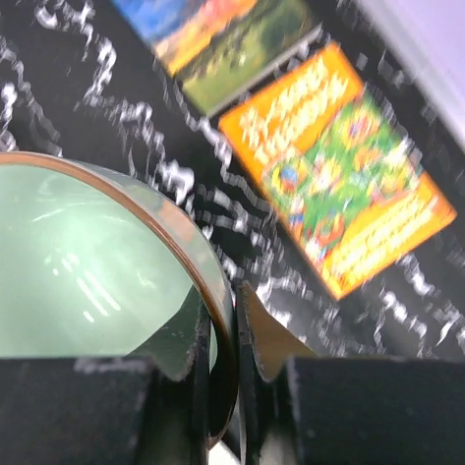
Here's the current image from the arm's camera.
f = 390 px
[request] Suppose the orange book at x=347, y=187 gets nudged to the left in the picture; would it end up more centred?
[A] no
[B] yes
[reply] [B] yes
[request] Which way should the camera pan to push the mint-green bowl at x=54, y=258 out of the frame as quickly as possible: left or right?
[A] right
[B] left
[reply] [A] right
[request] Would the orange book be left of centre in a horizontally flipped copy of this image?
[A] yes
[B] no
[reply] [A] yes
